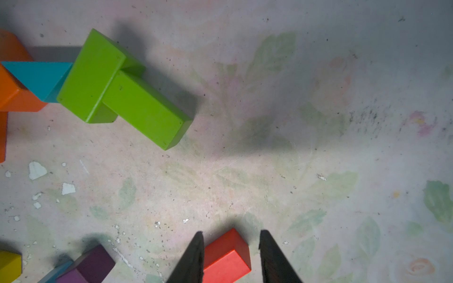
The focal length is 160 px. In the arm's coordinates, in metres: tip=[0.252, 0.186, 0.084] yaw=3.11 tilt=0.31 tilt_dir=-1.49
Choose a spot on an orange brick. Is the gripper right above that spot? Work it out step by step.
Orange brick: at (227, 254)
Spot straight below the gripper: (230, 184)
Gap right in the picture ≈ -0.003 m
Gap up in the picture ≈ -0.054 m
Picture right, in the arm's axes = (cos(yaw), sin(yaw)) = (cos(3.11), sin(3.11)) = (-1.000, 0.032)
Picture up, in the arm's axes = (-sin(yaw), cos(yaw)) = (-0.032, -1.000)
Move = gap right × picture right + gap up × picture up = -0.003 × (-1.000, 0.032) + (-0.054) × (-0.032, -1.000) = (0.005, 0.054) m
Goal = tip + move = (0.252, 0.186) + (0.005, 0.054) = (0.257, 0.240) m
Distance to move = √(0.005² + 0.054²) = 0.054 m
Lined up (within 0.02 m)? 0.054 ≥ 0.02, so no
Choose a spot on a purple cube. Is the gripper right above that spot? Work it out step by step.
Purple cube: at (92, 267)
Spot straight below the gripper: (230, 184)
Gap right in the picture ≈ -0.145 m
Gap up in the picture ≈ -0.080 m
Picture right, in the arm's axes = (cos(yaw), sin(yaw)) = (cos(3.11), sin(3.11)) = (-1.000, 0.032)
Picture up, in the arm's axes = (-sin(yaw), cos(yaw)) = (-0.032, -1.000)
Move = gap right × picture right + gap up × picture up = -0.145 × (-1.000, 0.032) + (-0.080) × (-0.032, -1.000) = (0.148, 0.075) m
Goal = tip + move = (0.252, 0.186) + (0.148, 0.075) = (0.400, 0.261) m
Distance to move = √(0.148² + 0.075²) = 0.166 m
Lined up (within 0.02 m)? 0.166 ≥ 0.02, so no
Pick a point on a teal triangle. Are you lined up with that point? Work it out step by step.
Teal triangle: at (41, 76)
Spot straight below the gripper: (230, 184)
Gap right in the picture ≈ -0.147 m
Gap up in the picture ≈ 0.094 m
Picture right, in the arm's axes = (cos(yaw), sin(yaw)) = (cos(3.11), sin(3.11)) = (-1.000, 0.032)
Picture up, in the arm's axes = (-sin(yaw), cos(yaw)) = (-0.032, -1.000)
Move = gap right × picture right + gap up × picture up = -0.147 × (-1.000, 0.032) + 0.094 × (-0.032, -1.000) = (0.144, -0.099) m
Goal = tip + move = (0.252, 0.186) + (0.144, -0.099) = (0.396, 0.087) m
Distance to move = √(0.144² + (-0.099)²) = 0.175 m
Lined up (within 0.02 m)? 0.175 ≥ 0.02, so no
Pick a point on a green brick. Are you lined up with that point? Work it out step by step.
Green brick: at (131, 97)
Spot straight below the gripper: (230, 184)
Gap right in the picture ≈ -0.079 m
Gap up in the picture ≈ 0.079 m
Picture right, in the arm's axes = (cos(yaw), sin(yaw)) = (cos(3.11), sin(3.11)) = (-1.000, 0.032)
Picture up, in the arm's axes = (-sin(yaw), cos(yaw)) = (-0.032, -1.000)
Move = gap right × picture right + gap up × picture up = -0.079 × (-1.000, 0.032) + 0.079 × (-0.032, -1.000) = (0.076, -0.082) m
Goal = tip + move = (0.252, 0.186) + (0.076, -0.082) = (0.328, 0.104) m
Distance to move = √(0.076² + (-0.082)²) = 0.112 m
Lined up (within 0.02 m)? 0.112 ≥ 0.02, so no
